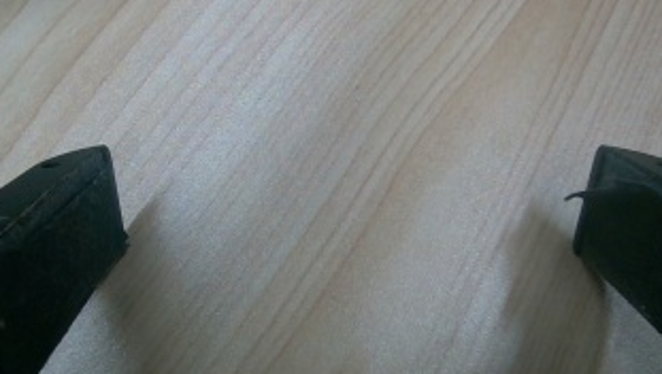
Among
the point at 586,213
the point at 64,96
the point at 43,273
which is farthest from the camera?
the point at 64,96

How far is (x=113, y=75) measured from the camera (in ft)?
0.357

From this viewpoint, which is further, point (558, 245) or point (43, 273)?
point (558, 245)

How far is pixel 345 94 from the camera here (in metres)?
0.109

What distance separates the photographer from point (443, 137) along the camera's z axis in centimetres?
10.6

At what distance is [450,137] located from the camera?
0.347 ft

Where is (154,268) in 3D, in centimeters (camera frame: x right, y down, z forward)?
(-3.6, 1.7, 9.3)

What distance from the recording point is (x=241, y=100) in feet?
0.352

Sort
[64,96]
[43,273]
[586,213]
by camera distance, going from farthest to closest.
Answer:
[64,96] > [586,213] > [43,273]

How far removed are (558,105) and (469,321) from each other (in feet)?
0.184

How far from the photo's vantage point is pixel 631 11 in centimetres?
12.1

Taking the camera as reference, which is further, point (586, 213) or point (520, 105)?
point (520, 105)

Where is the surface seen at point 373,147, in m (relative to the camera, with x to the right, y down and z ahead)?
(0.010, -0.009, 0.104)

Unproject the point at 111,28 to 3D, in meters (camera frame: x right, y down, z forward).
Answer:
(-0.056, -0.041, 0.114)

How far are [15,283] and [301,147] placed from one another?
61mm

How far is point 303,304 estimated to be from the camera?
91 mm

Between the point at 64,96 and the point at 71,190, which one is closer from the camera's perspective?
the point at 71,190

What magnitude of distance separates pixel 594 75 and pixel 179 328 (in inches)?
4.38

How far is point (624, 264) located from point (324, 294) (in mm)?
52

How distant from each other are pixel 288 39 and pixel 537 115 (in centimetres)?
6.3

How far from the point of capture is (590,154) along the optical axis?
0.346ft

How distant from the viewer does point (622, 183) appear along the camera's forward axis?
0.245 ft
